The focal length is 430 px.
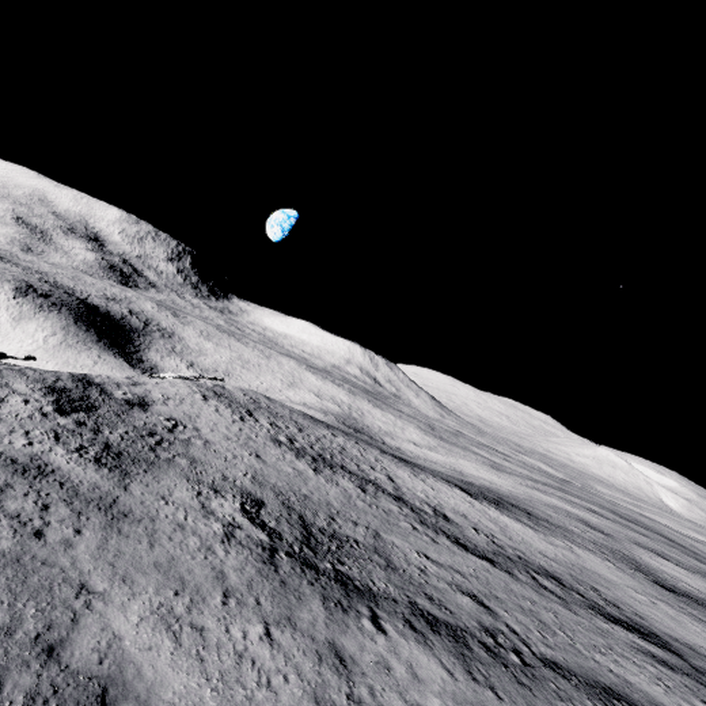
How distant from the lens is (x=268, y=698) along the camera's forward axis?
30.8 ft

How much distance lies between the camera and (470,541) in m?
29.5

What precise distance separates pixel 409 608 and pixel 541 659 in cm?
521

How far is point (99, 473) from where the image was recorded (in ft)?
59.0

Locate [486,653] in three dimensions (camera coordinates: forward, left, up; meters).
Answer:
(14.69, -4.59, -10.33)

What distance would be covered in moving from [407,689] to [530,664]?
6.40m

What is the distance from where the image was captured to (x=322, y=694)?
10.1m

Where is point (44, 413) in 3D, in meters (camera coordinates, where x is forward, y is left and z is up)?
(21.83, 15.13, -3.08)

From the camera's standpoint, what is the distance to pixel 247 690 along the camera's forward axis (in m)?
9.39

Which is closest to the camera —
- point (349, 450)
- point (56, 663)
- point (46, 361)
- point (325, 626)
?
point (56, 663)

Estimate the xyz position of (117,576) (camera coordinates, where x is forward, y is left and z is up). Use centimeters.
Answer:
(1162, 617, -593)

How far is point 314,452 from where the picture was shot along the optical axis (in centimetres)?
3644

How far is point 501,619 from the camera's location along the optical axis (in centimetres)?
1810

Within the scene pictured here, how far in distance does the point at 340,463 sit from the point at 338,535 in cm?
1530

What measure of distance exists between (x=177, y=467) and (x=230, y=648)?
42.1ft

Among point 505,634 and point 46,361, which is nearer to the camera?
point 505,634

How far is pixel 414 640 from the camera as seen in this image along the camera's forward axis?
45.5 ft

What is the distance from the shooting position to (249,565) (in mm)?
14761

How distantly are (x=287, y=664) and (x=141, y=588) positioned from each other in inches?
167

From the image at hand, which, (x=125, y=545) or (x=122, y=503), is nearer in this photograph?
(x=125, y=545)

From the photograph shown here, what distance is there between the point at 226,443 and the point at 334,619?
17.7 meters

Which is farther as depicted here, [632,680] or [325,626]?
[632,680]

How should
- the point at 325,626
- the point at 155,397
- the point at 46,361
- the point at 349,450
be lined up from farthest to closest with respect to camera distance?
the point at 46,361 → the point at 349,450 → the point at 155,397 → the point at 325,626
